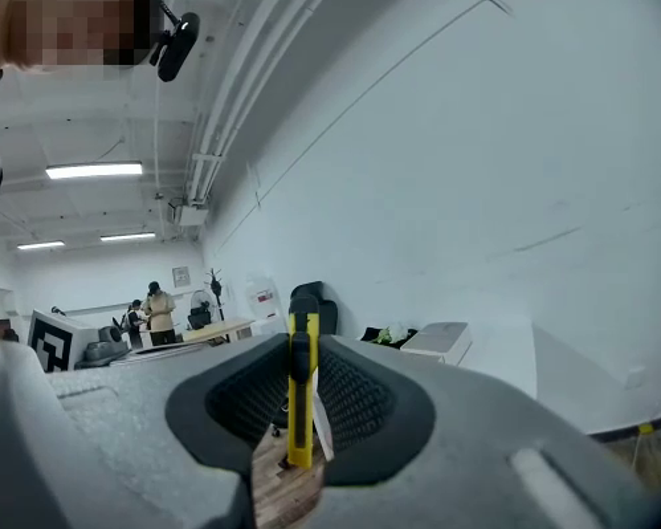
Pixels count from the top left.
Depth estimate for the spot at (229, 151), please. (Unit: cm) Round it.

About 266 cm

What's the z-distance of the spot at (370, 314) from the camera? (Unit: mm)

About 1295 mm

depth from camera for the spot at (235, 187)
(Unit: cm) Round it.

About 263 cm

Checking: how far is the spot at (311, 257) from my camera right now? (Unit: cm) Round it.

About 162 cm

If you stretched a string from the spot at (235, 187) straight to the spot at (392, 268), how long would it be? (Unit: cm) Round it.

About 260 cm

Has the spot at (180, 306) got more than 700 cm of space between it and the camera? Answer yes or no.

No

